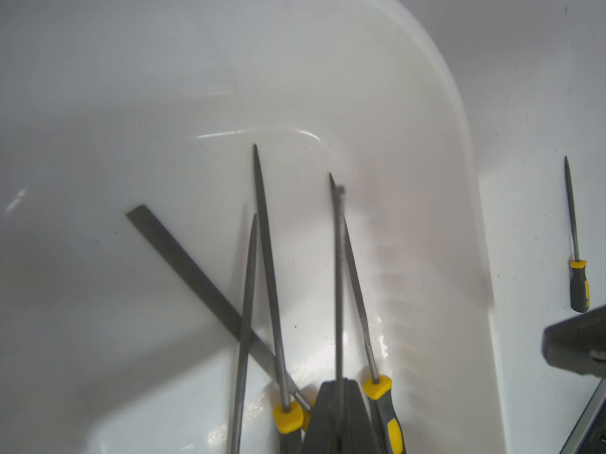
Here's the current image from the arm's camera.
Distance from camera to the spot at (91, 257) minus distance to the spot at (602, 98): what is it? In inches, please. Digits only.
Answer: -8.9
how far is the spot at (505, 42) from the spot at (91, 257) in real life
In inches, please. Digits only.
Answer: 13.4
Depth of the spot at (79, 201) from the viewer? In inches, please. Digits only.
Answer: 3.9
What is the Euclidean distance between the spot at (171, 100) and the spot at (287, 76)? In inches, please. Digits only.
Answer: 1.9
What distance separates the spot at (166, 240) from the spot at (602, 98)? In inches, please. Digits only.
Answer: 21.3
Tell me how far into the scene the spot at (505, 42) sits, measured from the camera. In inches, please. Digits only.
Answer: 8.9
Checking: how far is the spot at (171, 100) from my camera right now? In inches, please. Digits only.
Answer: 4.2
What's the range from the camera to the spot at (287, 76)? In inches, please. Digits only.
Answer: 4.3
